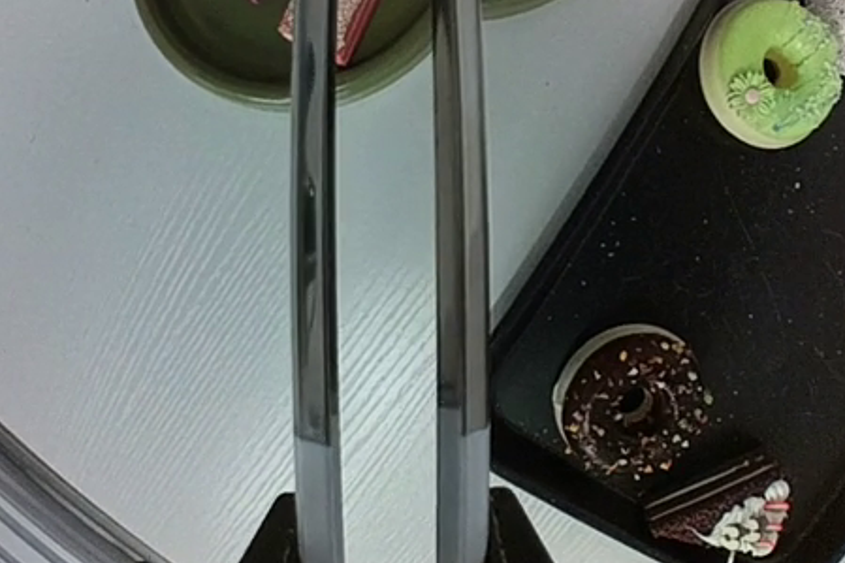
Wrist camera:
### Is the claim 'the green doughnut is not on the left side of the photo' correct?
Yes

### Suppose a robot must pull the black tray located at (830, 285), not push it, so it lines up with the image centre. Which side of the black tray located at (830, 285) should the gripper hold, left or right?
Left

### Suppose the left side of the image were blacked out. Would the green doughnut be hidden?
No

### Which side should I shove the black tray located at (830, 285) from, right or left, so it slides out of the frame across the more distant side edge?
Right

